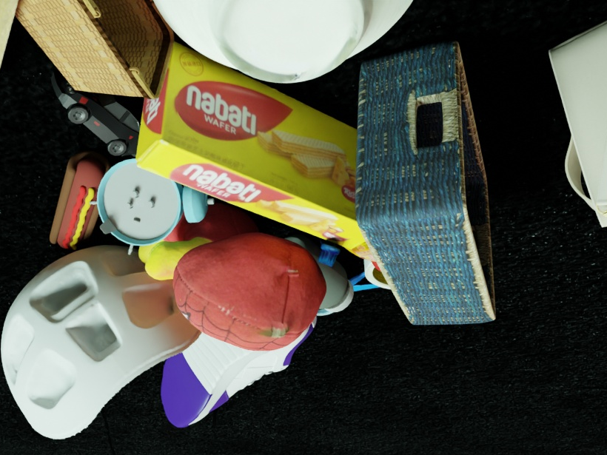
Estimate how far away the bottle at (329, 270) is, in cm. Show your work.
Endpoints: (302, 235), (334, 313)
Real size ≈ 9.3 cm
Size in pixels = √((334 − 302)² + (313 − 235)²) = 84 px
Focal length ≈ 680 px
Distance from the camera = focal length × real size / size in pixels = 680 × 9.3 / 84 = 75.3 cm
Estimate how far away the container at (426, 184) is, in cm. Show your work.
Endpoints: (412, 50), (430, 324)
Real size ≈ 21.1 cm
Size in pixels = √((430 − 412)² + (324 − 50)²) = 275 px
Distance from the camera = focal length × real size / size in pixels = 680 × 21.1 / 275 = 52.2 cm
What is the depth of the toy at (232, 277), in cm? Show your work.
Endpoints: (140, 250), (292, 342)
Real size ≈ 15.9 cm
Size in pixels = √((292 − 140)² + (342 − 250)²) = 178 px
Distance from the camera = focal length × real size / size in pixels = 680 × 15.9 / 178 = 60.7 cm
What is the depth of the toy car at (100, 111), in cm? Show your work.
Endpoints: (51, 77), (136, 147)
Real size ≈ 8.6 cm
Size in pixels = √((136 − 51)² + (147 − 77)²) = 110 px
Distance from the camera = focal length × real size / size in pixels = 680 × 8.6 / 110 = 53.2 cm
